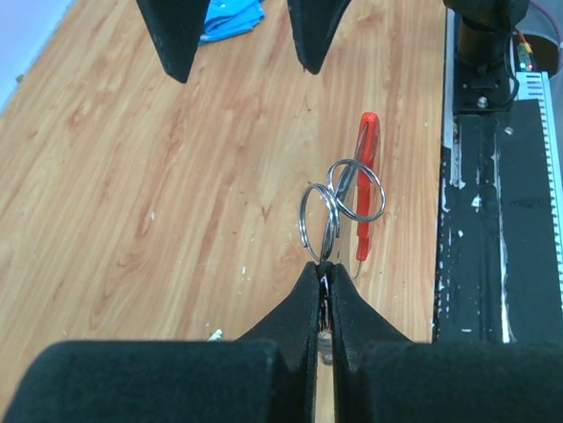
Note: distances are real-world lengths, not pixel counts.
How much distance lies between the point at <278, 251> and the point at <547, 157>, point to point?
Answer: 32.9 cm.
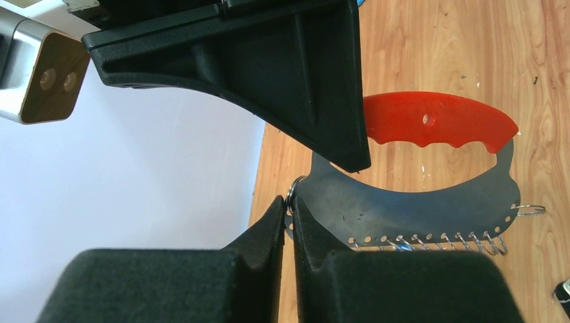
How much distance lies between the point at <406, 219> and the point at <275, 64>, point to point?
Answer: 11.6 cm.
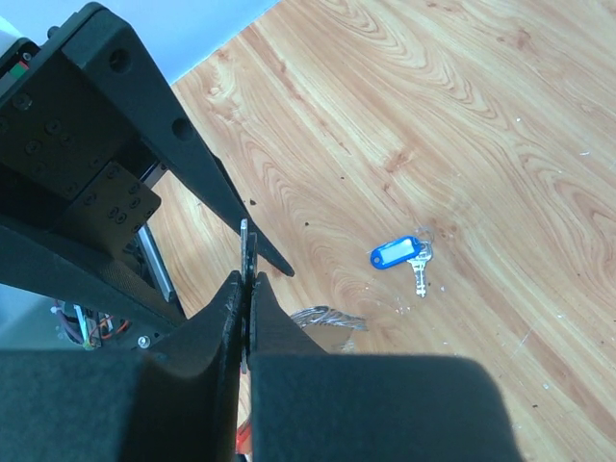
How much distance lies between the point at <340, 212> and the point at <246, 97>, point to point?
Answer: 21.6 cm.
